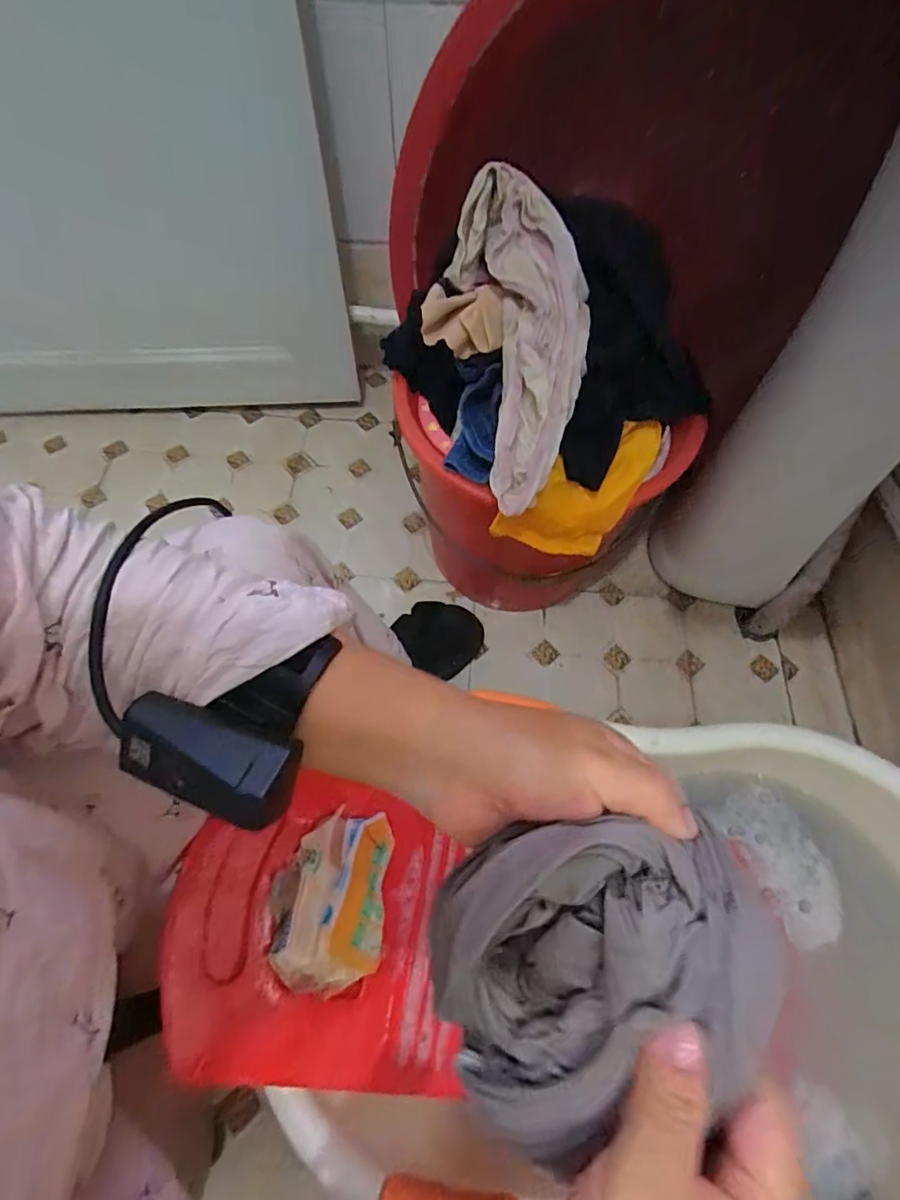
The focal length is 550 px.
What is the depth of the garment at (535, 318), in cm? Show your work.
Endpoints: (482, 166), (548, 474)
True span ≈ 25.5 cm
Span in pixels = √((548 − 482)² + (474 − 166)²) = 315 px
Depth = focal length × true span / span in pixels = 550 × 25.5 / 315 = 44.5 cm
